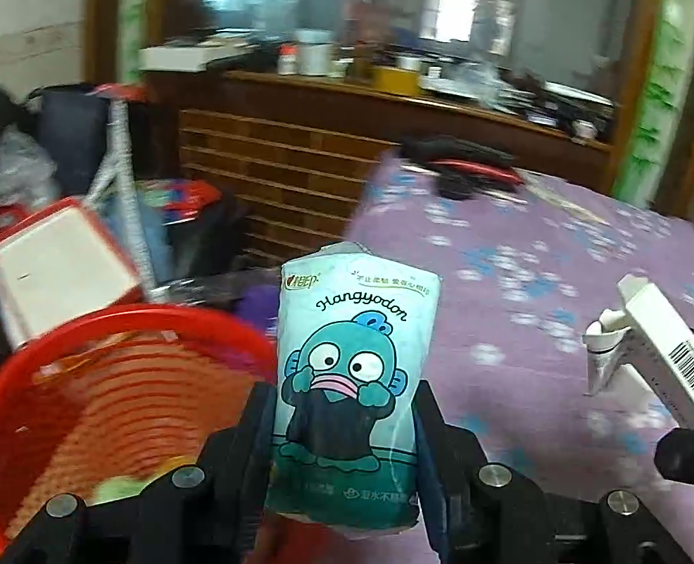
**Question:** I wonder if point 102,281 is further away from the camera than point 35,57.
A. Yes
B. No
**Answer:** B

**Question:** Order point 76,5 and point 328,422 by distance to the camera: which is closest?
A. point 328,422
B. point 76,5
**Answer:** A

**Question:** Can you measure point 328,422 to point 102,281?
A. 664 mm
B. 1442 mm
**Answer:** A

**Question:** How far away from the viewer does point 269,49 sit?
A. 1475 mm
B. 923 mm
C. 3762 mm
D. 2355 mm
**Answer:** B

